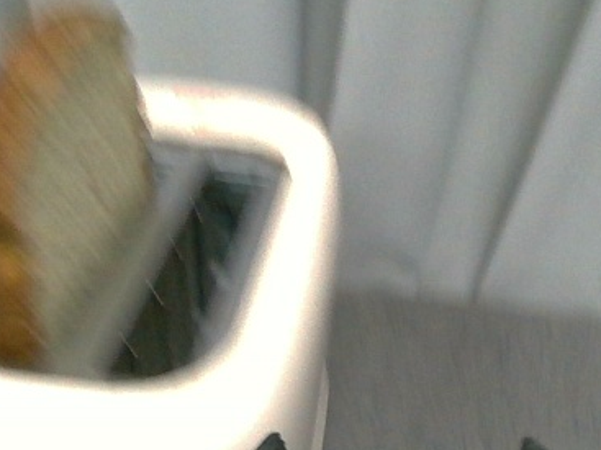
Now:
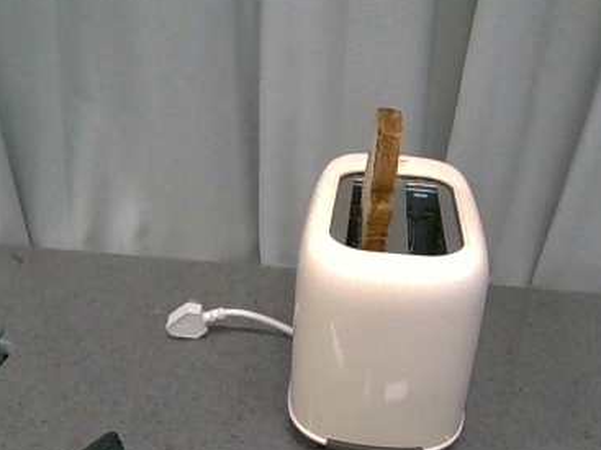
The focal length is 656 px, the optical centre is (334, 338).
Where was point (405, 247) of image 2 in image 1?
[91, 347]
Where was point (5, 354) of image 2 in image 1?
out of view
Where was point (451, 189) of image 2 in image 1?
[284, 176]
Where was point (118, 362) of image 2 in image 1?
out of view
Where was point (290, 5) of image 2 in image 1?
out of view
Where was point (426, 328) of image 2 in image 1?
out of view
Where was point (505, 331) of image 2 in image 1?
[420, 386]
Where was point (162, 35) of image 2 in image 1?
out of view
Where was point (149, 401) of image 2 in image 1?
out of view
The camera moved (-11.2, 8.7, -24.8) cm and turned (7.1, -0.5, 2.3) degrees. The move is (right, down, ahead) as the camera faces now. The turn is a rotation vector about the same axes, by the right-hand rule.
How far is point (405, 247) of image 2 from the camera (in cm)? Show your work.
In image 1: (91, 347)
Lens distortion: small
Without the rotation = (91, 347) rotated by (-7.1, 0.5, -2.3) degrees = (97, 438)
Parallax in x = 97 - 405 = -308 px
Pixels from centre = 97 - 334 = -237 px
Depth = (focal length × move right - pixels from centre × move ahead) / parallax = (656 × (-11.2) - (-237) × (-24.8)) / (-308) = (-7347.2 - 5877.6) / (-308) = -13224.8 / (-308) = 42.9 cm
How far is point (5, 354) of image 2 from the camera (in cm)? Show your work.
In image 1: out of view, so can't triangulate
Depth ≈ 60.6 cm
